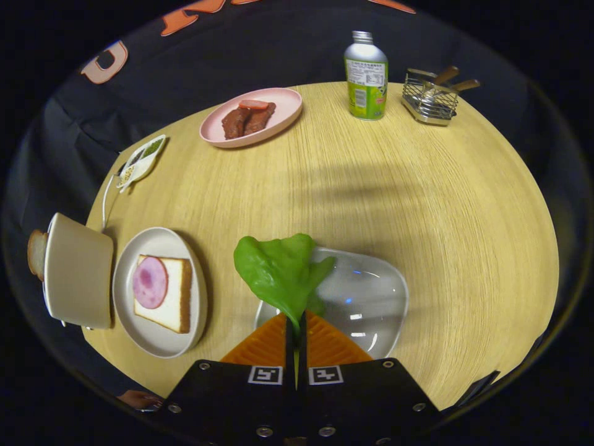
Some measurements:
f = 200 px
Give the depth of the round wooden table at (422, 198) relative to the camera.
Around 20.5 cm.
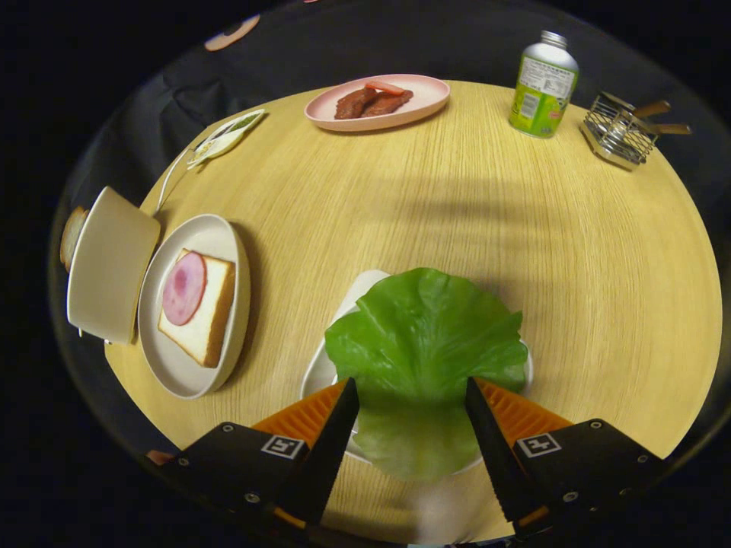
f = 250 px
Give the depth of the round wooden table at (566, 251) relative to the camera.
Around 15.0 cm.
